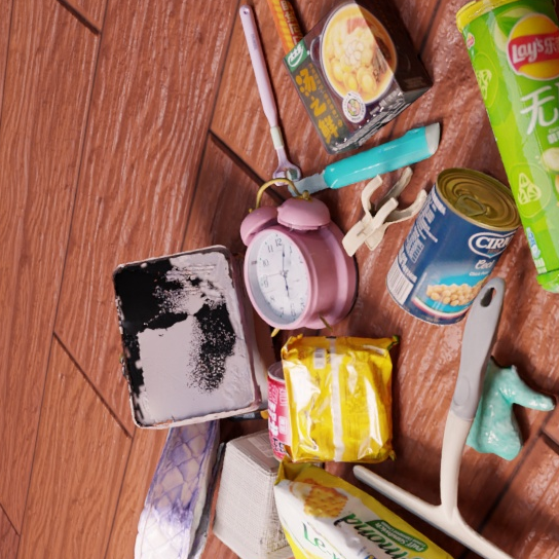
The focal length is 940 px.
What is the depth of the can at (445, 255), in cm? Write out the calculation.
Opposite edges: (491, 176), (417, 318)
Actual size ≈ 13.1 cm
Size in pixels = √((491 - 417)² + (318 - 176)²) = 160 px
Depth = focal length · actual size / size in pixels = 940 · 13.1 / 160 = 77.0 cm
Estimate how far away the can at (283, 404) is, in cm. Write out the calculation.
Opposite edges: (274, 362), (310, 462)
Actual size ≈ 10.9 cm
Size in pixels = √((310 - 274)² + (462 - 362)²) = 106 px
Depth = focal length · actual size / size in pixels = 940 · 10.9 / 106 = 96.7 cm
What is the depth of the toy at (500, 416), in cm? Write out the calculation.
Opposite edges: (515, 366), (489, 453)
Actual size ≈ 7.6 cm
Size in pixels = √((515 - 489)² + (453 - 366)²) = 91 px
Depth = focal length · actual size / size in pixels = 940 · 7.6 / 91 = 78.5 cm
